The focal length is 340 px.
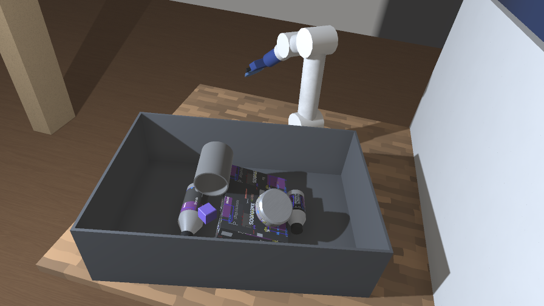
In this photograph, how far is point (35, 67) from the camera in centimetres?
219.3

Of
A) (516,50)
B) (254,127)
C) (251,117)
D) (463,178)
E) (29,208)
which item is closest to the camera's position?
(516,50)

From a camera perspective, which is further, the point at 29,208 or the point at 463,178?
the point at 29,208

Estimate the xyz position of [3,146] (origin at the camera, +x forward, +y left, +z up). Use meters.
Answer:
(2.310, 1.838, 0.044)

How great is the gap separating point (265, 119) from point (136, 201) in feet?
1.811

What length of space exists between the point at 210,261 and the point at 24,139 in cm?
238.8

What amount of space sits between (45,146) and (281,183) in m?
2.161

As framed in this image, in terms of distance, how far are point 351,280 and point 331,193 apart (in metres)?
0.315

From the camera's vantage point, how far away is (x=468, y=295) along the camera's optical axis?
62.1 cm

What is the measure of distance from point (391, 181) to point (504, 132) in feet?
1.487

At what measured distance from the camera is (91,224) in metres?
0.681

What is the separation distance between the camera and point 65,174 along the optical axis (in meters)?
2.165

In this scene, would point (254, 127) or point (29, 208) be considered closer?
point (254, 127)

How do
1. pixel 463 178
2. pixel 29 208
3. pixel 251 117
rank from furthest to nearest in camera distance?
pixel 29 208 > pixel 251 117 > pixel 463 178

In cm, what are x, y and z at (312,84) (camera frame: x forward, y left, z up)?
(96.8, -11.8, 19.6)

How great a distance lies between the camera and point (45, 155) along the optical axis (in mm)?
2281

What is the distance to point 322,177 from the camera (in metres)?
1.035

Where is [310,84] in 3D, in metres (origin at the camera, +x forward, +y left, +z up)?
(0.968, -0.111, 0.198)

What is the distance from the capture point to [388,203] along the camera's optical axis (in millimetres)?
981

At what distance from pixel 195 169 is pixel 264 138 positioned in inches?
9.11

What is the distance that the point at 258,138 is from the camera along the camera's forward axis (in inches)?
38.00

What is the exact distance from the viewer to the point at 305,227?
2.885 feet
